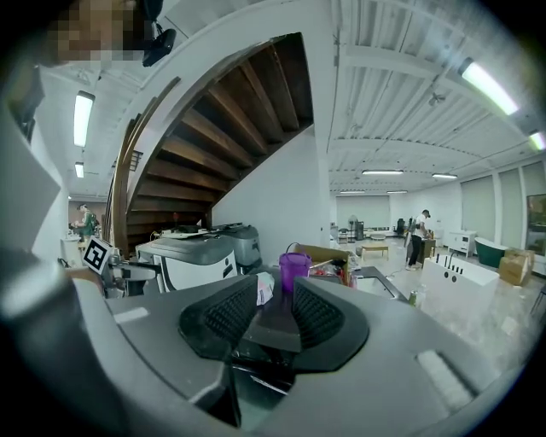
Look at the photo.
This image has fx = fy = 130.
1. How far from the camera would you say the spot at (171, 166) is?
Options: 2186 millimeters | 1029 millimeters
1029 millimeters
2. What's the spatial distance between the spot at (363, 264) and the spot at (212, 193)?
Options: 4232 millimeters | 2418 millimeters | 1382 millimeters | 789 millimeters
4232 millimeters
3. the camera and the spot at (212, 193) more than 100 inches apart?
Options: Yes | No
No
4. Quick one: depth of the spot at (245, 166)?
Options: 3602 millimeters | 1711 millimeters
1711 millimeters
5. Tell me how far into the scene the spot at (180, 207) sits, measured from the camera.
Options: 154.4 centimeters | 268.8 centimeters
154.4 centimeters
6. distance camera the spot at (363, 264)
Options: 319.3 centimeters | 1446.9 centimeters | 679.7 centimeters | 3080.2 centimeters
319.3 centimeters
